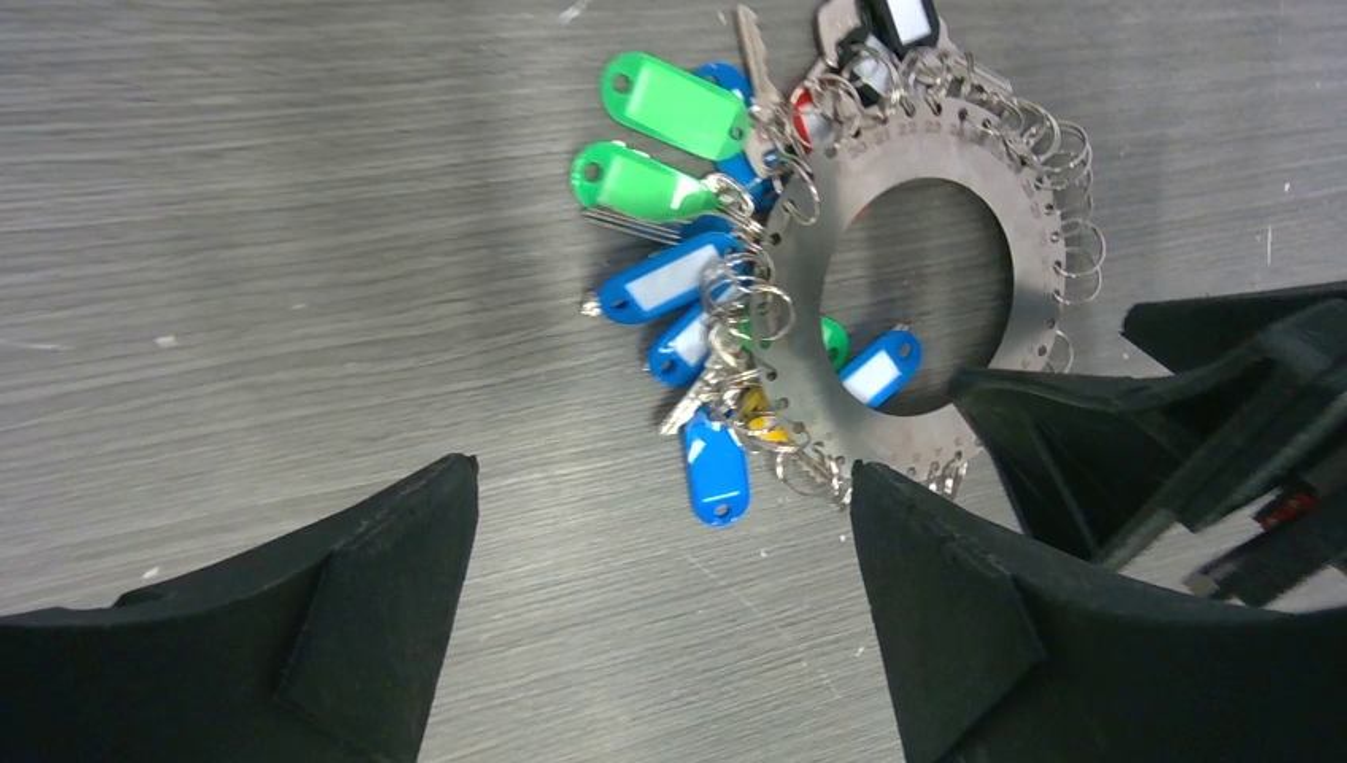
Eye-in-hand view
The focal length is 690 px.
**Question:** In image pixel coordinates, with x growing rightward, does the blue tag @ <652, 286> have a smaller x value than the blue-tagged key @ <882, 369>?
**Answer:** Yes.

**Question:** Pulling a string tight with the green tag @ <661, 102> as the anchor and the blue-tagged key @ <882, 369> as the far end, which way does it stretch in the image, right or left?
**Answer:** Right.

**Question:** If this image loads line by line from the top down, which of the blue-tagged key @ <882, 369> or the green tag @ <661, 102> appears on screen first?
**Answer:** The green tag.

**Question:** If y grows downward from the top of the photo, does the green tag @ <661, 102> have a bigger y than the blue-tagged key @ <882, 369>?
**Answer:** No.

